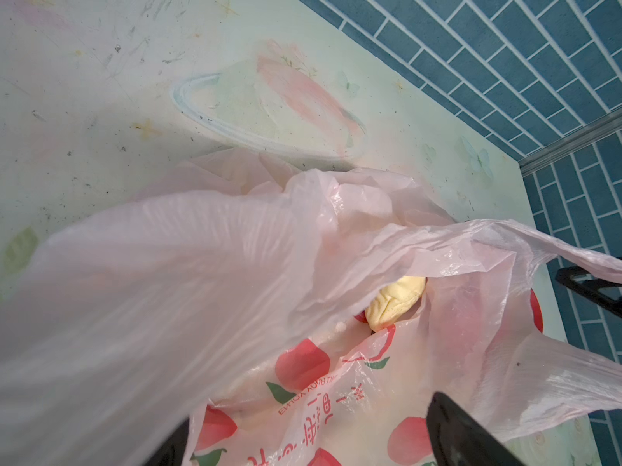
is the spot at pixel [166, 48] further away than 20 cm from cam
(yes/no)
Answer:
Yes.
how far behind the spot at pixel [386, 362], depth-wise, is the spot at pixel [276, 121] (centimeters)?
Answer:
About 8.8 cm.
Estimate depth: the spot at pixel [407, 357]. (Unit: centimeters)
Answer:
About 26.4 cm.
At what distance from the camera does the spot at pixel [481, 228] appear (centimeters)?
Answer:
About 21.9 cm.
